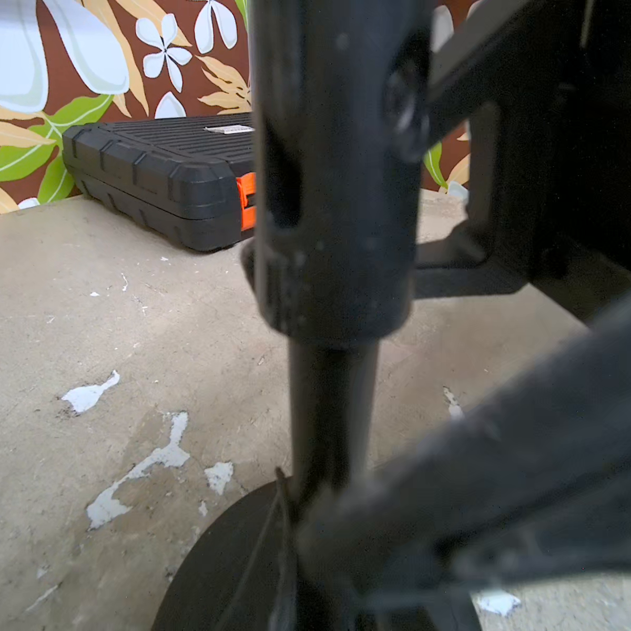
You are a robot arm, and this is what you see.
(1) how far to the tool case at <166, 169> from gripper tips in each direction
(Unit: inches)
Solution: left by 5.8 inches, up by 2.0 inches, forward by 11.0 inches
